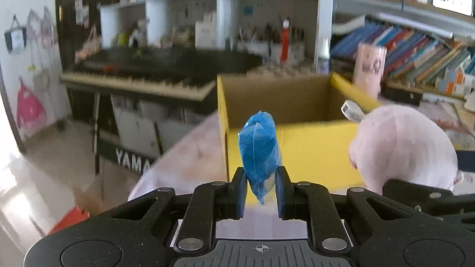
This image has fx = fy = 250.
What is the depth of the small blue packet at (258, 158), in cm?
14.7
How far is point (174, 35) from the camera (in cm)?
106.9
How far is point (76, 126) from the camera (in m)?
1.825
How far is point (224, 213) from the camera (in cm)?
9.3
